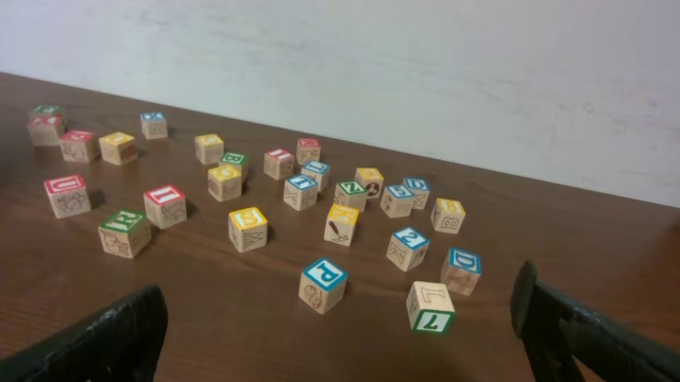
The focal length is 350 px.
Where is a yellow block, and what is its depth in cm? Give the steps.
Pixel: (343, 213)
Edges: (330, 211), (357, 218)
Apparent span = sqrt((357 - 330)^2 + (218 - 211)^2) = 28 px
Real span: about 3.0 cm
Depth = focal length * real span / apparent span = 350 * 3.0 / 28 = 37.5 cm
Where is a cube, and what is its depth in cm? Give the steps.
Pixel: (428, 300)
Edges: (428, 333), (432, 283)
Apparent span = sqrt((432 - 428)^2 + (333 - 283)^2) = 50 px
Real span: about 4.2 cm
Depth = focal length * real span / apparent span = 350 * 4.2 / 50 = 29.4 cm
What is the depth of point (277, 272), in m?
0.33
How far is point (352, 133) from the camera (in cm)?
62.2
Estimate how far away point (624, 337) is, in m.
0.07
